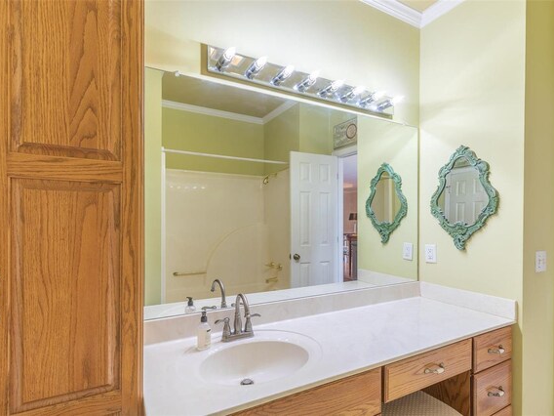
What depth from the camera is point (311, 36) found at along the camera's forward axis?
1.65 meters

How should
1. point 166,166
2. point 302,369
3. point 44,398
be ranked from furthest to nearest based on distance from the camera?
point 166,166 → point 302,369 → point 44,398

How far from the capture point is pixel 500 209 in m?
1.61

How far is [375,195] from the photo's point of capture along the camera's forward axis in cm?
204

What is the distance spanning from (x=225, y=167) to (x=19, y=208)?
93cm

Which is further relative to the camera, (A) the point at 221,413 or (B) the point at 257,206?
(B) the point at 257,206

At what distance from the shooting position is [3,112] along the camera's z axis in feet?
2.23

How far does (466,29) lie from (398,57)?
0.37m

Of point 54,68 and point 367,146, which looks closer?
point 54,68

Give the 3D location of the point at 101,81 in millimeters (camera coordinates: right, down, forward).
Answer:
(-452, -326, 782)

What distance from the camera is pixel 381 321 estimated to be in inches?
60.0

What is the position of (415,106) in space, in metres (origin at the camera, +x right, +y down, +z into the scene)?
(0.91, -0.66, 2.04)

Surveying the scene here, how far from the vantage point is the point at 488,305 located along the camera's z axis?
5.41ft

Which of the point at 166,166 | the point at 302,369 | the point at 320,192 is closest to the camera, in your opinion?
the point at 302,369

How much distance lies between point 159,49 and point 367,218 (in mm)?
1510

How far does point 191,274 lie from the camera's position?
56.6 inches

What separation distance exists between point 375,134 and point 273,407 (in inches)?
64.4

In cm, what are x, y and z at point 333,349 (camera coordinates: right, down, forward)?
(22, 55, 120)

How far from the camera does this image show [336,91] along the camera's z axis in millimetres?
1711

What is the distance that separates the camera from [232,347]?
1221 mm

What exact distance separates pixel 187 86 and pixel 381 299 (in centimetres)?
158

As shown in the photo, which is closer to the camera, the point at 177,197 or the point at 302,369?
the point at 302,369

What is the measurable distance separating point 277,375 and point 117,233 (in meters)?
0.84
